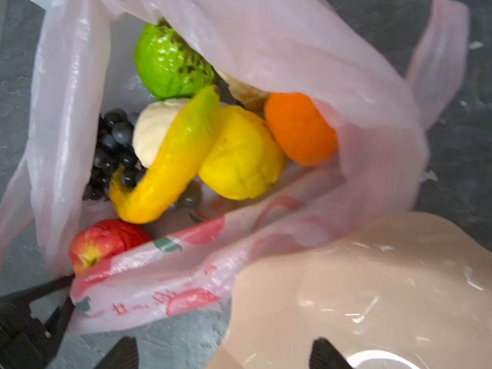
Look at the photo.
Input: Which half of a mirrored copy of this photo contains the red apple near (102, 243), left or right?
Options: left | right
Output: right
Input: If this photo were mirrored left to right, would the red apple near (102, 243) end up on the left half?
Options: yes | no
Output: no
